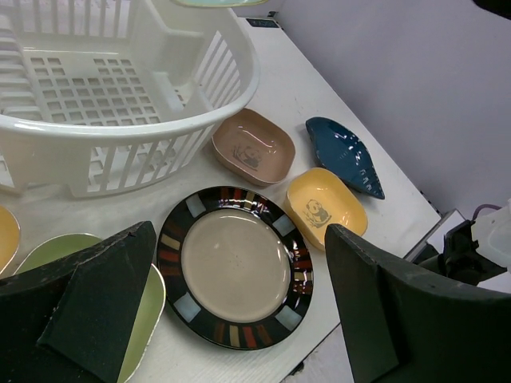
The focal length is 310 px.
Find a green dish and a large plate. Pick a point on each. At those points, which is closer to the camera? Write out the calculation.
Green dish: at (65, 245), depth: about 33.1 cm
Large plate: at (231, 327), depth: about 37.1 cm
Depths: 33.1 < 37.1
Answer: green dish
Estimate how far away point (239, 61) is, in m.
0.476
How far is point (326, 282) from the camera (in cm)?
48.8
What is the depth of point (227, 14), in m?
0.487
